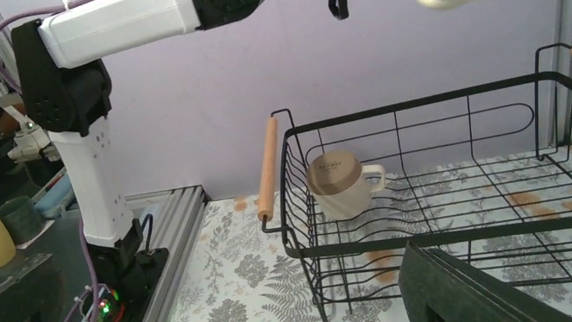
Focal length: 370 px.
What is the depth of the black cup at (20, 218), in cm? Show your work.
Actual size ≈ 10.5 cm
Edges: (9, 200), (32, 236)
Size in the image = sqrt((32 - 9)^2 + (236 - 200)^2) = 43 px
Distance = focal length * actual size / size in the image = 370 * 10.5 / 43 = 90.3 cm
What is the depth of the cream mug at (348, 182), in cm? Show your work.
Actual size ≈ 10.9 cm
Edges: (331, 151), (364, 210)
Size in the image = sqrt((364 - 331)^2 + (210 - 151)^2) = 68 px
Distance = focal length * actual size / size in the image = 370 * 10.9 / 68 = 59.3 cm
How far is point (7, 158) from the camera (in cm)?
370.9
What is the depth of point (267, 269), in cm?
60.6
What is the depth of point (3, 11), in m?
0.779
